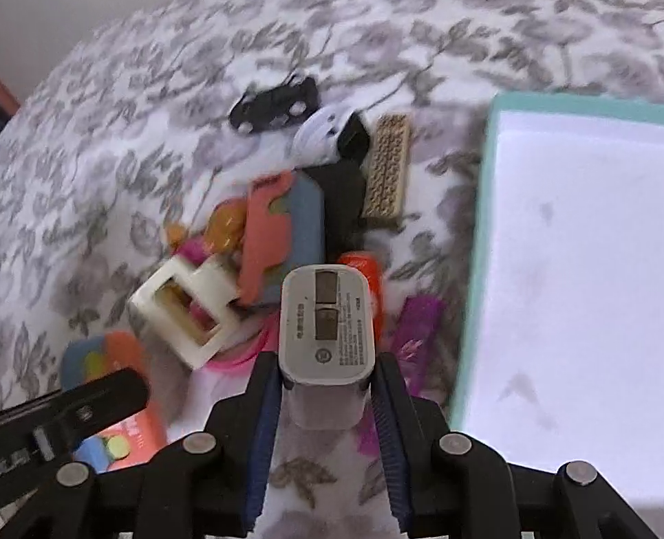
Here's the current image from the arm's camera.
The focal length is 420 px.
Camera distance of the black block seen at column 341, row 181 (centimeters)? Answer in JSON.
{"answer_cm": 22.3}

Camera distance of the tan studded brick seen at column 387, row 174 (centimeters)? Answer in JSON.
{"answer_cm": 23.6}

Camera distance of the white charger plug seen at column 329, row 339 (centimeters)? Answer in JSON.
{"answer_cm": 11.7}

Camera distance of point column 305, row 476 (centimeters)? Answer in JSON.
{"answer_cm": 18.5}

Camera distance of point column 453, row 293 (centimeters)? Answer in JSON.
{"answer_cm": 20.7}

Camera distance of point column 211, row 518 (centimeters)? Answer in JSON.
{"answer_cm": 6.5}

